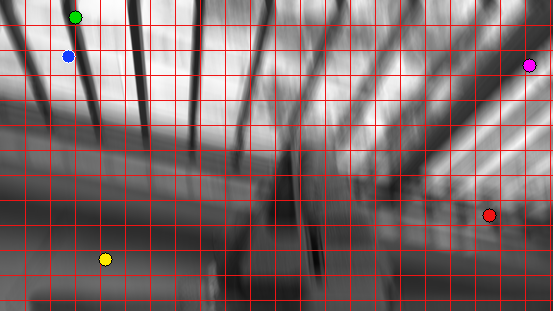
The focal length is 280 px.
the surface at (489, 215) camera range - 0.958 meters.
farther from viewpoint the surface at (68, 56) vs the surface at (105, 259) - The surface at (105, 259).
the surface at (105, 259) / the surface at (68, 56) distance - 0.594 meters.
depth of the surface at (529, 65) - 0.595 meters.
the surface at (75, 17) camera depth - 0.567 meters.
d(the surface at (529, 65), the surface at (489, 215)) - 0.569 meters.
